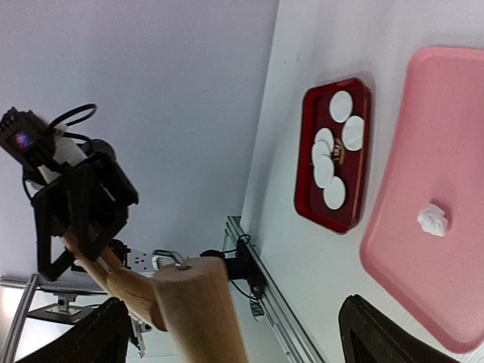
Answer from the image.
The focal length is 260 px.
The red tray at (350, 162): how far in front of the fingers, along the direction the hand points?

about 0.294 metres

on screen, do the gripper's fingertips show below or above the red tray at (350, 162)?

below

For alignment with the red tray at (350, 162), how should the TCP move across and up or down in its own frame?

right by 0.177 metres and down by 0.056 metres

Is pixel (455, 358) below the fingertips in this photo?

yes

